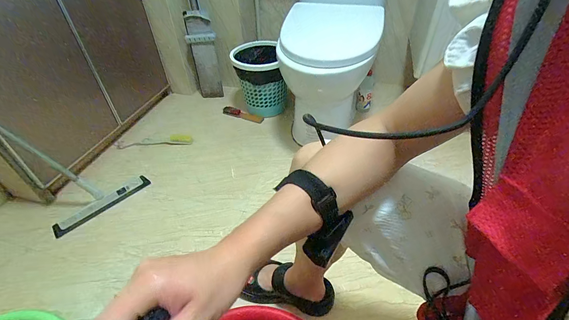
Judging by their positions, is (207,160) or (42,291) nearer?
(42,291)

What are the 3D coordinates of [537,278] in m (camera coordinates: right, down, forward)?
(0.187, 0.088, 0.208)

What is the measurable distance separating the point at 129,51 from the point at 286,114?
72.0 cm

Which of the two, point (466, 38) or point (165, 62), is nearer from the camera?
point (466, 38)

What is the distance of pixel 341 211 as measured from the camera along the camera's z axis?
30.4 cm

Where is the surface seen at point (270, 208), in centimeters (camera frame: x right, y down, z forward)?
(-1.4, 4.7, 27.5)

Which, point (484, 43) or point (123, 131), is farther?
point (123, 131)

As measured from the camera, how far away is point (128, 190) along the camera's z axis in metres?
0.963

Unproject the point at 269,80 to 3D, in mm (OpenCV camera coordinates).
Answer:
(-62, -329, 1164)

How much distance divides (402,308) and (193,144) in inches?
36.88

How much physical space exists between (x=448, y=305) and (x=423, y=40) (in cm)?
124.5

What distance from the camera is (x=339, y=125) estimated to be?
131.3cm

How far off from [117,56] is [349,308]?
51.00 inches

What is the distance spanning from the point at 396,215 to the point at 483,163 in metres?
0.122

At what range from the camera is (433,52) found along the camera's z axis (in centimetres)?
92.6

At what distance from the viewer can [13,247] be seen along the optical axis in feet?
2.799

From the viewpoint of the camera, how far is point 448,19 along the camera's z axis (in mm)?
877

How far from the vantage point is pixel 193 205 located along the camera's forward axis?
0.952 meters

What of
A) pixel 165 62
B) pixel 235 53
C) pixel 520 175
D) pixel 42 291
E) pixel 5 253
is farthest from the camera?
pixel 165 62

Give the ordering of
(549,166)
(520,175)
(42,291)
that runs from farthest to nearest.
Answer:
(42,291)
(520,175)
(549,166)

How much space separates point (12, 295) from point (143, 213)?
1.174 ft

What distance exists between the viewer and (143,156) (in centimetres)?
111.4

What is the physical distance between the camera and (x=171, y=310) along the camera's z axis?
204 mm
